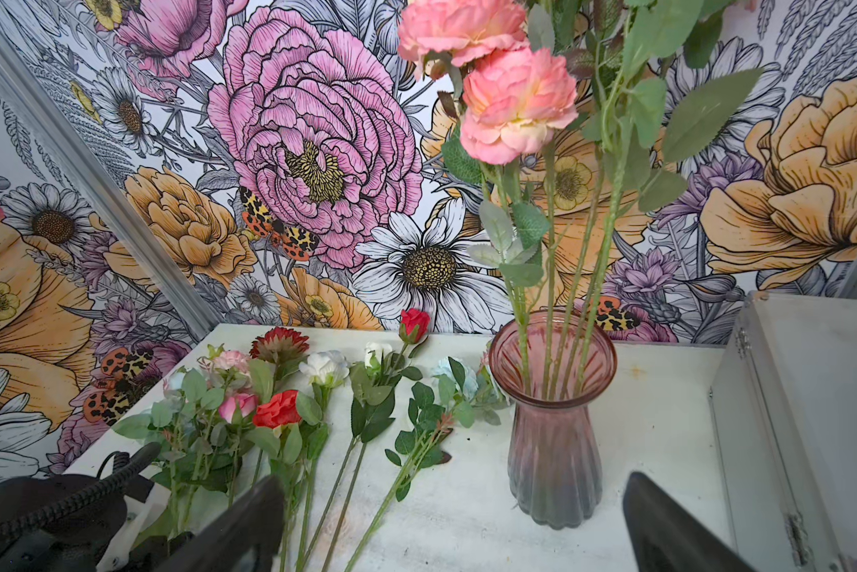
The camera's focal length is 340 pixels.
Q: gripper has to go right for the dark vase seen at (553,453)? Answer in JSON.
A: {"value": true}
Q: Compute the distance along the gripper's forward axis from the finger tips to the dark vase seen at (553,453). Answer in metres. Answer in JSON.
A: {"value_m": 0.152}
